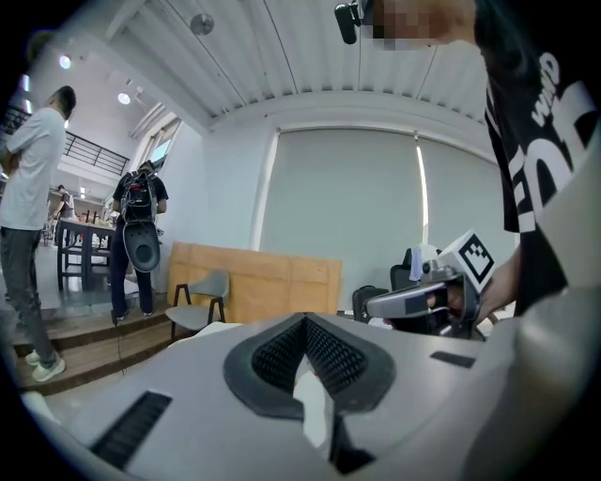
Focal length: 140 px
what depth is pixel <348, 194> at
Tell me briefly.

The camera is 134 centimeters from pixel <348, 194>.

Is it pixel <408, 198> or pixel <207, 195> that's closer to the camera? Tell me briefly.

Pixel <408, 198> is in front.

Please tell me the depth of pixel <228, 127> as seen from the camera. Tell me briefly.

Close to 158 centimeters.

